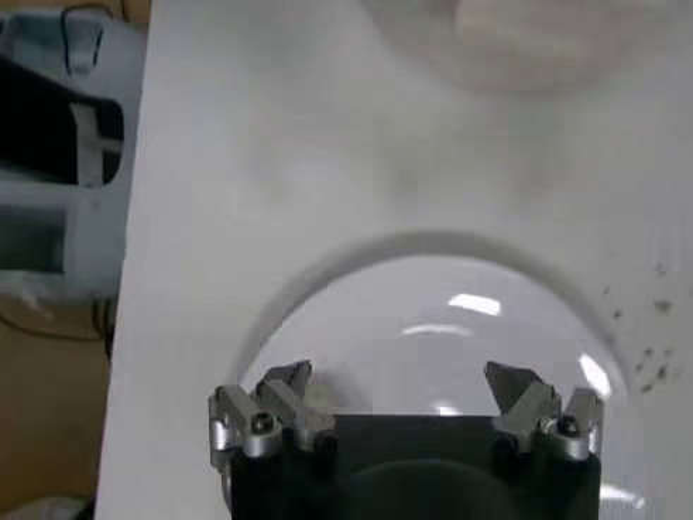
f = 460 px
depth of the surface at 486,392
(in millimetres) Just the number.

363

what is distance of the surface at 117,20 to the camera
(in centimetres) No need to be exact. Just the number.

96

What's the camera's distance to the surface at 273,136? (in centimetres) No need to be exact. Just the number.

39

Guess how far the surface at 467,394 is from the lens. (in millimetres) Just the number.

364

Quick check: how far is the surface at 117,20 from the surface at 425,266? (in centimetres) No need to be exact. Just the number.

93

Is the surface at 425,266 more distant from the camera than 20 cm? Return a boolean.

true

